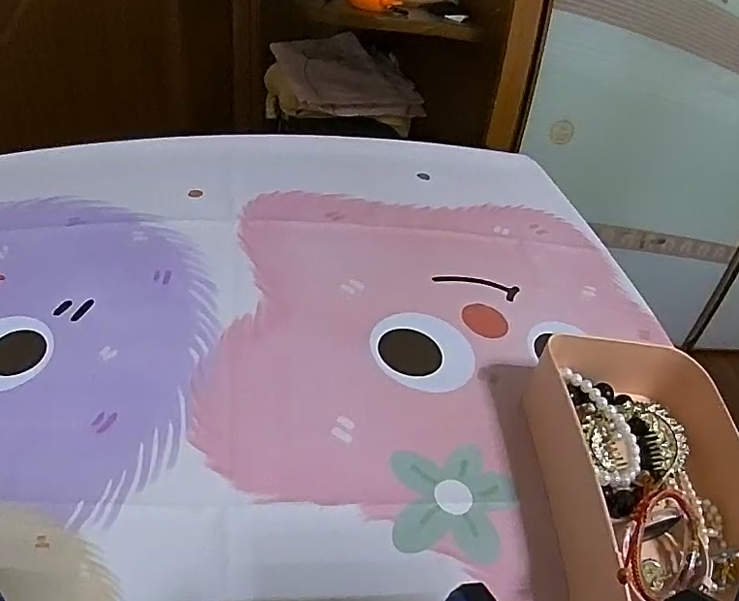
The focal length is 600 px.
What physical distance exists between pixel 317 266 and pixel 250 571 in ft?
0.767

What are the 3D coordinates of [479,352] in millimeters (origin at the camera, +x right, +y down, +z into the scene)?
(73, 31, 387)

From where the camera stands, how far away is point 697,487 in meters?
0.333

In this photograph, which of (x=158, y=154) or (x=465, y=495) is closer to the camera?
(x=465, y=495)

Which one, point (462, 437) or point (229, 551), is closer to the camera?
point (229, 551)

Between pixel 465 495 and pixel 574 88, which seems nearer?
pixel 465 495

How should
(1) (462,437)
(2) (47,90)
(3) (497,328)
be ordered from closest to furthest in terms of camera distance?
(1) (462,437) → (3) (497,328) → (2) (47,90)

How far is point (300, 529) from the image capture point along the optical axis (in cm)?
26.6

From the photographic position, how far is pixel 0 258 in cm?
38.9

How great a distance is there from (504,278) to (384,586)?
0.272 metres

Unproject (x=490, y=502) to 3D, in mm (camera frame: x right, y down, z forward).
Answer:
(67, 102, 299)

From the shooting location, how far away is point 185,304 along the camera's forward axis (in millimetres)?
374

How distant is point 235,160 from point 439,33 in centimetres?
55.8

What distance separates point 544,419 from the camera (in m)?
0.326

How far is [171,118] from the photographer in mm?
1478

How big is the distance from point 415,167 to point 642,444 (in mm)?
343

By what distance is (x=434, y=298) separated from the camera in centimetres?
42.1

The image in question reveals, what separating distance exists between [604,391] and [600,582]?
0.146m

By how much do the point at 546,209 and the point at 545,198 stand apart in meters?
0.025

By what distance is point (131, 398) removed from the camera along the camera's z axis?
0.308 metres

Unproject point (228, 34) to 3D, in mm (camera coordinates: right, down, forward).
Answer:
(-308, -683, 1376)

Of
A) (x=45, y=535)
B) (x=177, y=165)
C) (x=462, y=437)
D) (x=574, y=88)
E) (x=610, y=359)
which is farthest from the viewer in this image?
(x=574, y=88)

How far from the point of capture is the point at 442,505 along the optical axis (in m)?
0.292
